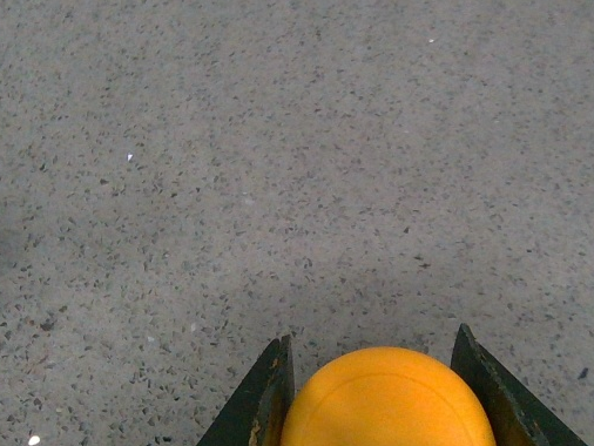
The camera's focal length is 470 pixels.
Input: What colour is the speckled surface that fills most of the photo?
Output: Grey
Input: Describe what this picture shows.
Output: A smooth, rounded orange object sits between two black gripper fingers at the bottom of the view, above a grey speckled surface that looks like concrete or stone.
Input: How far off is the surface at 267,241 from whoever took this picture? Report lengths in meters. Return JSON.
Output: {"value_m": 0.192}
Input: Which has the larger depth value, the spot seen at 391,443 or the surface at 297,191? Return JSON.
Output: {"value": "surface at 297,191"}
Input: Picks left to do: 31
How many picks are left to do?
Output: 31 picks
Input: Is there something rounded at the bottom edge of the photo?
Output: Yes, a rounded object is partly in view at the bottom edge.
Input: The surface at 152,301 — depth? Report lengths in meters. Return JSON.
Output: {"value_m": 0.176}
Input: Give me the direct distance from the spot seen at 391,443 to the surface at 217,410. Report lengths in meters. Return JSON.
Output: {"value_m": 0.099}
